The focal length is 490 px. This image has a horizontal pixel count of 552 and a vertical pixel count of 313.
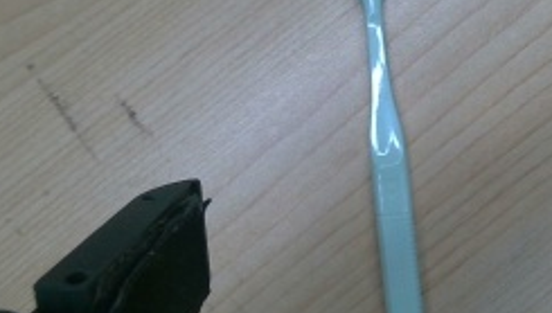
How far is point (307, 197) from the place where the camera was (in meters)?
0.175

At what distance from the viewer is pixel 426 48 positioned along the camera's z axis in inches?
6.43

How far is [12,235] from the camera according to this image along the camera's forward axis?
0.657 feet

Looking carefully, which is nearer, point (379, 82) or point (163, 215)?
point (163, 215)

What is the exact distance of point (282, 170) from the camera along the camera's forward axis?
6.95 inches

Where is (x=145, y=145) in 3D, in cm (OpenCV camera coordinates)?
(-4.6, -0.4, 18.7)

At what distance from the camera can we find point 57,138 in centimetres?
19.4

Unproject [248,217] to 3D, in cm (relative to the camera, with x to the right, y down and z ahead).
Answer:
(-0.9, 2.2, 18.0)

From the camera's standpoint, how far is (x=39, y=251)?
19.8 cm

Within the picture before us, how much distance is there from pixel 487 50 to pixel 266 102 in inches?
3.08

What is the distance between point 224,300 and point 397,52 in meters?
0.109

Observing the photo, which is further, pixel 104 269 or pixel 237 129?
pixel 237 129

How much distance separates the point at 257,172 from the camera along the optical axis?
0.179m

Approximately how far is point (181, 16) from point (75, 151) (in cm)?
6.3

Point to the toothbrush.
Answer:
(388, 165)

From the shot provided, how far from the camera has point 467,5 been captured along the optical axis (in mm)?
159

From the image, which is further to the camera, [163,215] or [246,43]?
[246,43]

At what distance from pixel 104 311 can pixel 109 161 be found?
0.427 feet
